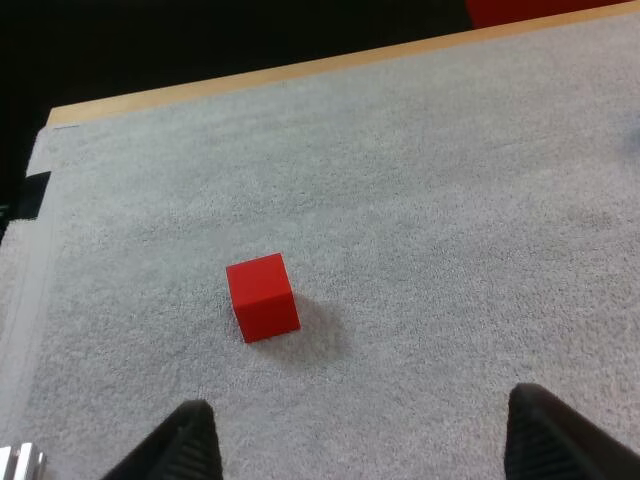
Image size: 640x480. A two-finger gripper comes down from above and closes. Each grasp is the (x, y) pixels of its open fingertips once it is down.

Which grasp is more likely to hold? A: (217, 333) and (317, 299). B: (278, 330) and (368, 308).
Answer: A

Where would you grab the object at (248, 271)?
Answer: [[221, 320], [309, 297]]

